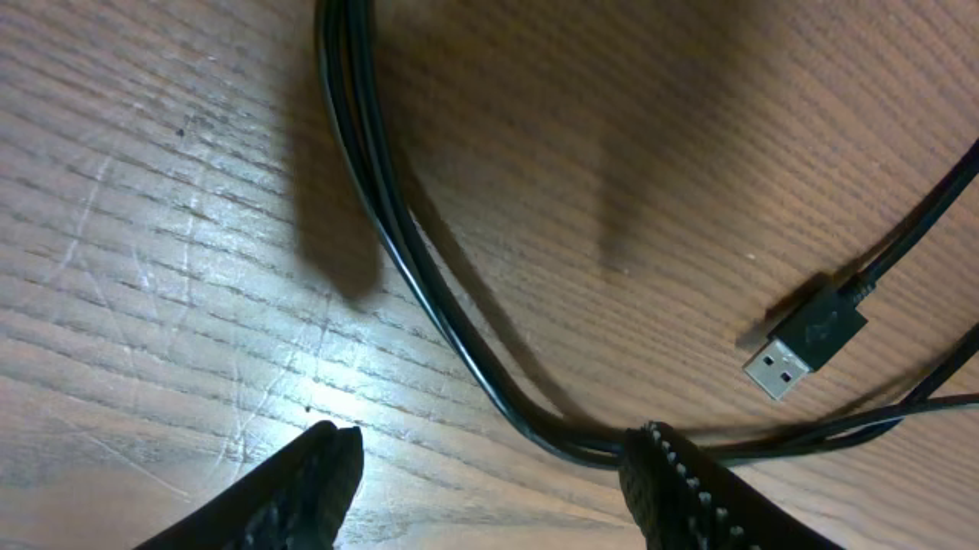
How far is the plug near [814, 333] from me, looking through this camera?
5.3 inches
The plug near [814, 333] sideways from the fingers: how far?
3.5 inches to the right
